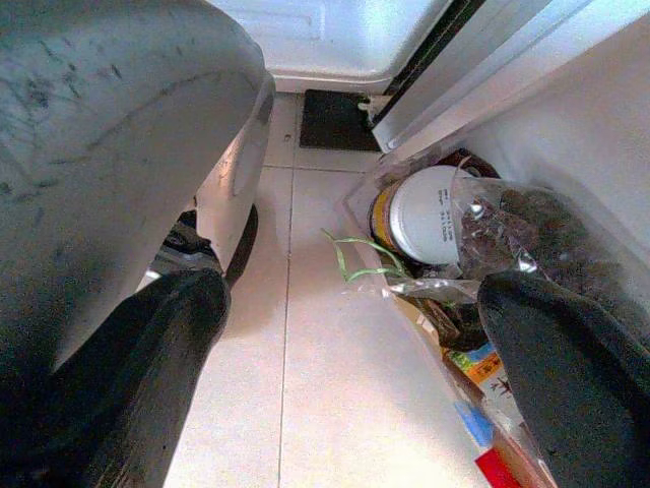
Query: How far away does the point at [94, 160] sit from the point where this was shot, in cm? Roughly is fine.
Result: 7cm
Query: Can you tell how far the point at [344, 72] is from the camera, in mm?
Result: 446mm
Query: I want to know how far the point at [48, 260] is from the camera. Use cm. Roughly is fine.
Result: 7cm
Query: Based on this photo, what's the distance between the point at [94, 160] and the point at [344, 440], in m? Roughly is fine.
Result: 0.53m
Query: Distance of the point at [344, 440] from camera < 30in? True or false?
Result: true
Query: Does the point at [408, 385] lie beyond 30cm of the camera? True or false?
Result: true
